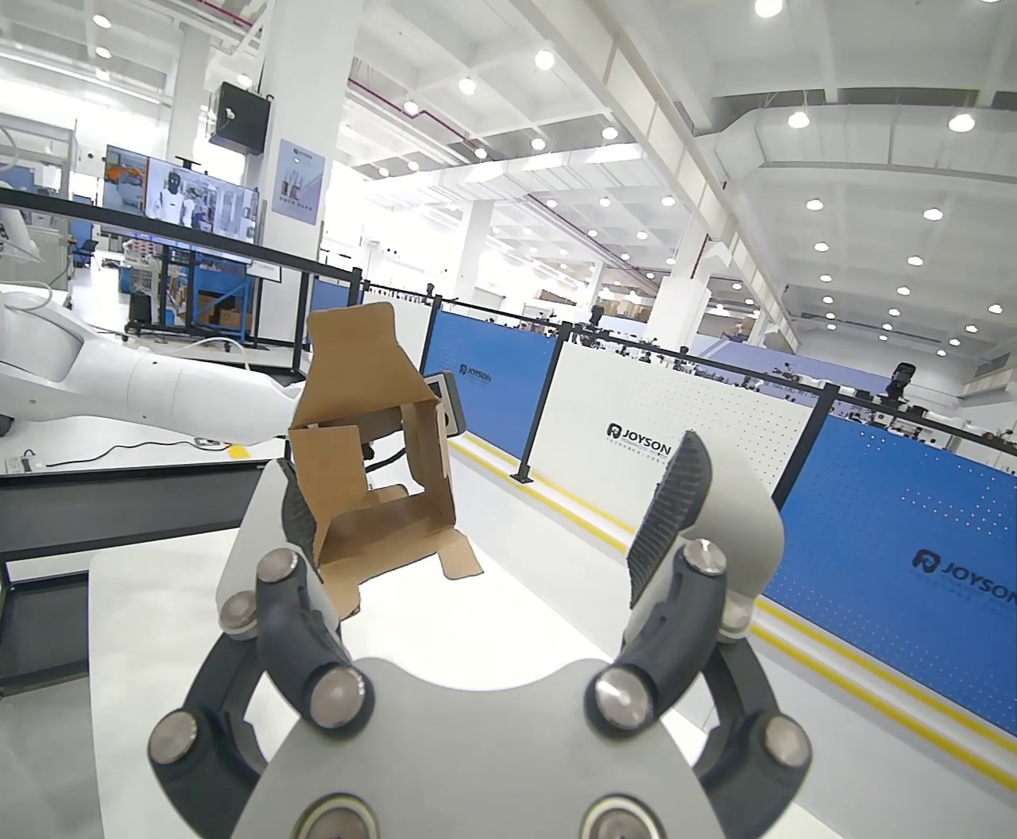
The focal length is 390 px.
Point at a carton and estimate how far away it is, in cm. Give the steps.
Position in the image: (365, 392)
Edges: (335, 309), (398, 567)
Apparent size = sqrt((398 - 335)^2 + (567 - 309)^2) = 266 px
Actual size ≈ 13.7 cm
Depth = focal length * actual size / apparent size = 390 * 13.7 / 266 = 20.1 cm
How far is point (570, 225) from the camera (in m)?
6.77
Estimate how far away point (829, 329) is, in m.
6.93
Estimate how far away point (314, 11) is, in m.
3.04
